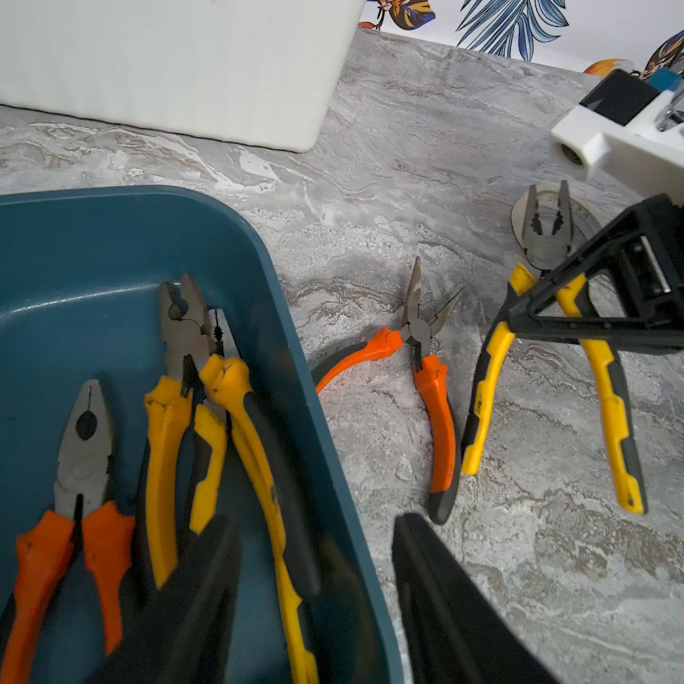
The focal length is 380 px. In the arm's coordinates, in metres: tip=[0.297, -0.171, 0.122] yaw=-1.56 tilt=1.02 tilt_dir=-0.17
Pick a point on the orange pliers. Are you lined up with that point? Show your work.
Orange pliers: pixel (418, 331)
Where the gripper would land, going straight down: (256, 548)
Offset right in the picture ~ 0.099 m
Offset up in the picture ~ 0.120 m
Picture right, in the arm's axes = (cos(yaw), sin(yaw)) = (cos(-1.56), sin(-1.56)) = (0.011, -1.000)
Picture up, in the arm's axes = (-sin(yaw), cos(yaw)) = (1.000, 0.011)
Move = offset right * picture right + offset up * picture up = 0.099 * (0.011, -1.000) + 0.120 * (1.000, 0.011) = (0.121, -0.098) m
New position = tip + move = (0.297, -0.171) + (0.121, -0.098) = (0.418, -0.269) m
Distance to move = sqrt(0.121**2 + (-0.098)**2) = 0.156 m
Lined up (within 0.02 m)? 0.156 >= 0.02, so no
